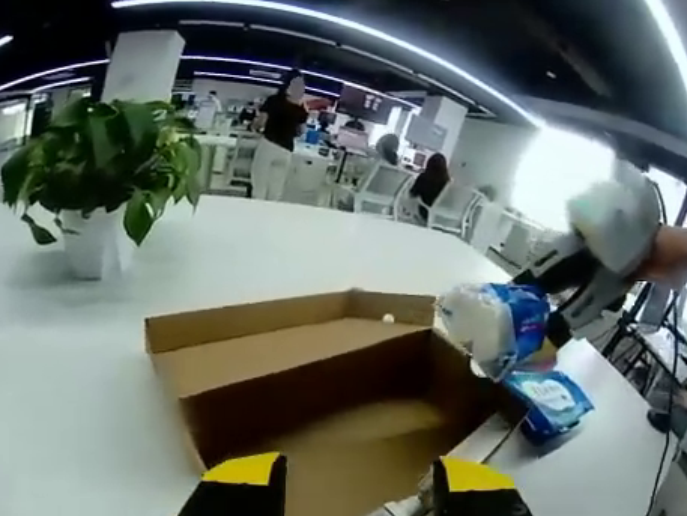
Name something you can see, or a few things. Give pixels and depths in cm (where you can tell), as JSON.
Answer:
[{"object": "white table", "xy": [0, 372]}, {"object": "potted plant", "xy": [98, 185]}, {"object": "blue-and-white soft tissue pack", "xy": [496, 328], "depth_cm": 22.6}, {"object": "open cardboard shoe box", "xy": [314, 372], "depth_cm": 26.0}]

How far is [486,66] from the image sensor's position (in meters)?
3.55

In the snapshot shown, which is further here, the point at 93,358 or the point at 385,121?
the point at 385,121

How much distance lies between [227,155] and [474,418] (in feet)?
10.52

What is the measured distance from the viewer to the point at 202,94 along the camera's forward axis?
17.504 ft

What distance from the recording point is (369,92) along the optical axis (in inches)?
116.43

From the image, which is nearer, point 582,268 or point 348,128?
point 582,268

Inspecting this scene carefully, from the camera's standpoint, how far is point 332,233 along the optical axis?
0.87m

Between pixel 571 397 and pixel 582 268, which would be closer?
pixel 582 268

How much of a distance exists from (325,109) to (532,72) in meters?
3.95

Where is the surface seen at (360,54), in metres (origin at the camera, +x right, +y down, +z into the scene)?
(0.214, -3.367, 4.426)

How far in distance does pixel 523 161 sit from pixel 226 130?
4815mm

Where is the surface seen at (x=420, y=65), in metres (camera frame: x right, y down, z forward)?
(1.133, -3.110, 4.257)

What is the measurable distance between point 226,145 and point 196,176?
9.026 feet

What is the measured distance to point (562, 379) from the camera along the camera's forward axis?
0.40 metres

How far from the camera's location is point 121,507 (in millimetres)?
145

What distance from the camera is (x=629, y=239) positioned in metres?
0.16

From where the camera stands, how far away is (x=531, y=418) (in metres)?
0.31
